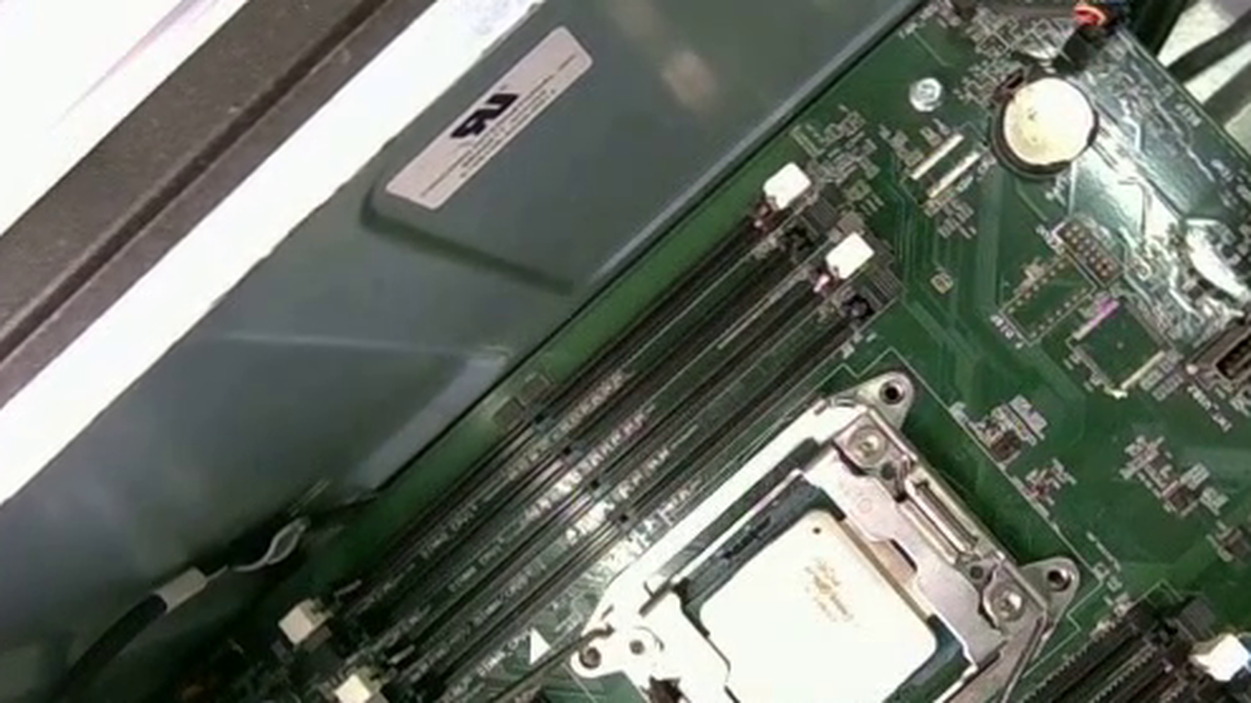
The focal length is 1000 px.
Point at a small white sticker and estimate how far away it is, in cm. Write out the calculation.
Pixel: (557, 64)
Edges: (407, 200), (577, 42)
Apparent size = √((577 - 407)² + (200 - 42)²) = 232 px
Actual size ≈ 3.0 cm
Depth = focal length · actual size / apparent size = 1000 · 3.0 / 232 = 12.9 cm
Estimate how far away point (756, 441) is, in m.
0.233
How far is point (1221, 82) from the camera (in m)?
0.241
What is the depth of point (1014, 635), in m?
0.223
